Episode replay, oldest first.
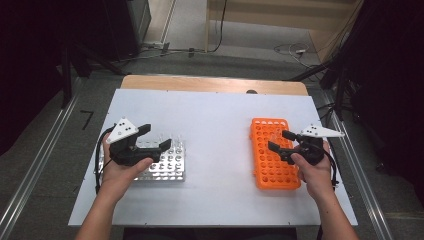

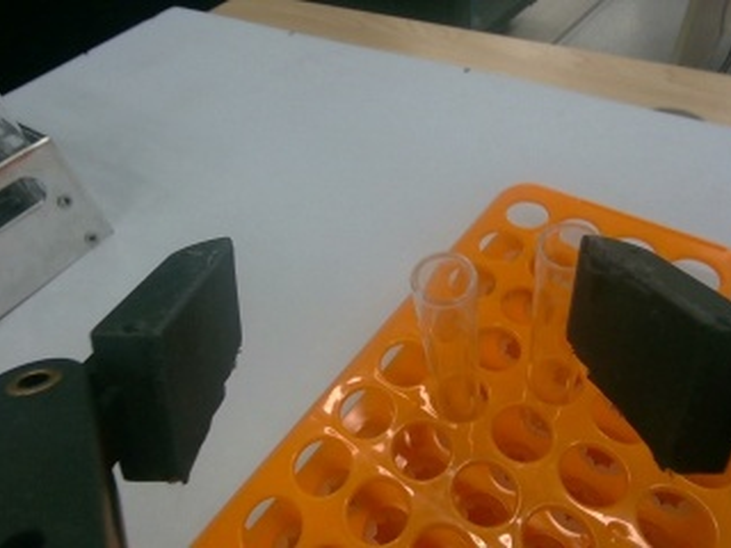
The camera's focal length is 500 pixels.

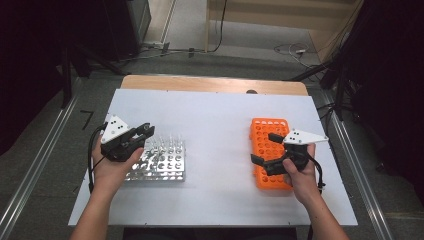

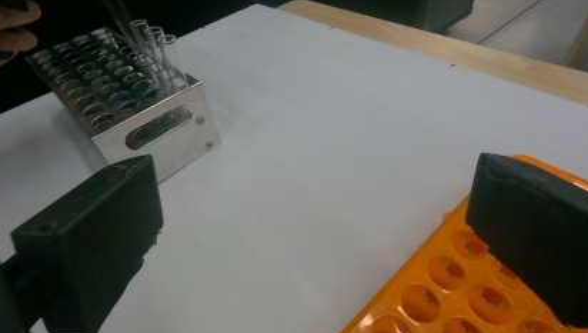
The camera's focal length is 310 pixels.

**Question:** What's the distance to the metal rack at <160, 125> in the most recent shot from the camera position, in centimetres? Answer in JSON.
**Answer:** {"value_cm": 27.9}

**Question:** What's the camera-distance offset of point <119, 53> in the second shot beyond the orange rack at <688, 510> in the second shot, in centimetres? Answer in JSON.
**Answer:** {"value_cm": 39.0}

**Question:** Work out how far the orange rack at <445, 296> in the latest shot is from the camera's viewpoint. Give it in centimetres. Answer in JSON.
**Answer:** {"value_cm": 15.3}

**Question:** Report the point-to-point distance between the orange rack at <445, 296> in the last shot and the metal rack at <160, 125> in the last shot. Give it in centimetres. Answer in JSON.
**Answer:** {"value_cm": 25.4}

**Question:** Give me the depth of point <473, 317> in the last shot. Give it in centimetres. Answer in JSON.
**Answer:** {"value_cm": 14.4}

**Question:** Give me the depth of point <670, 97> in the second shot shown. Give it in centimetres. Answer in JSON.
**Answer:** {"value_cm": 36.9}

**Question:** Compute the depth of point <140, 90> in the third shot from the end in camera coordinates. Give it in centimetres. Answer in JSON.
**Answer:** {"value_cm": 46.0}

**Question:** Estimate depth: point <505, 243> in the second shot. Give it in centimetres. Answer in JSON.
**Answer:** {"value_cm": 21.0}

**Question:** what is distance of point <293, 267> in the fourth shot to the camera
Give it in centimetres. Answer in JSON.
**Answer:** {"value_cm": 22.4}

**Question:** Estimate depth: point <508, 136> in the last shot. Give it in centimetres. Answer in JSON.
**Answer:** {"value_cm": 28.6}

